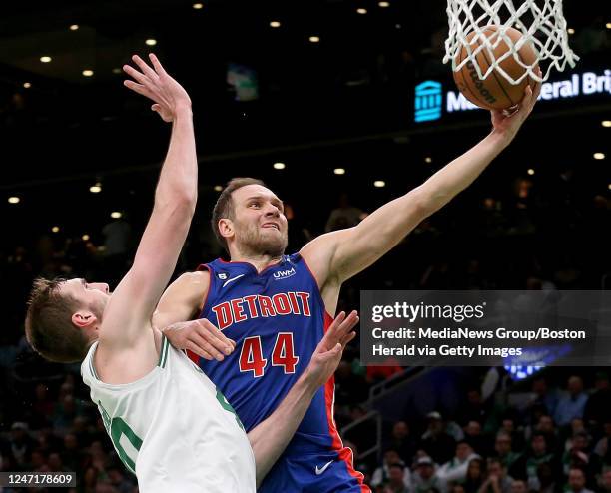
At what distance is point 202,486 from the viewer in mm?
5192

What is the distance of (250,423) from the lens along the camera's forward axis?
6306 millimetres

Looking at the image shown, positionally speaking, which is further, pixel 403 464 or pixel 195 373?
pixel 403 464

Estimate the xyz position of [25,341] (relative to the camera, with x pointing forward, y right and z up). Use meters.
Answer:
(22.15, -3.39, -1.15)

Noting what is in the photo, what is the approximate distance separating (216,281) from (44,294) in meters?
1.16

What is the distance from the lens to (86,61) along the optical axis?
27468mm

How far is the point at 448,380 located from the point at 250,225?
463 inches

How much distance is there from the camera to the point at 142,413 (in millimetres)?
5327

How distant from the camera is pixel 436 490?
614 inches

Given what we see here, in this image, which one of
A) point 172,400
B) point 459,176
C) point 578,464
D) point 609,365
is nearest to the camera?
point 172,400

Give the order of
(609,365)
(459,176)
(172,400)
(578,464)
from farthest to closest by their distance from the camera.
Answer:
(609,365) → (578,464) → (459,176) → (172,400)

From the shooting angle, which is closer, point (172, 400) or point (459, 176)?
point (172, 400)

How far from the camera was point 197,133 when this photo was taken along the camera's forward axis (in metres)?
23.7

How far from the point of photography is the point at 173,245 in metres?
5.20

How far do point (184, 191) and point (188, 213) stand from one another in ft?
0.21

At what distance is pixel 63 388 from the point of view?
20.9 m

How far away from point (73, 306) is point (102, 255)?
1819cm

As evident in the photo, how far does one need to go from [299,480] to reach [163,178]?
1.41 m

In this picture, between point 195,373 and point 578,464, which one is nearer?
point 195,373

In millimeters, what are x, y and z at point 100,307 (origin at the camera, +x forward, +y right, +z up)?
(5666, -635, -190)

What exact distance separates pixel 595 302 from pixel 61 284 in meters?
12.6

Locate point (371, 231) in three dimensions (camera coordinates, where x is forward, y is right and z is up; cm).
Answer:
(673, 24, 6)

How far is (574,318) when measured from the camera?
17.4 meters
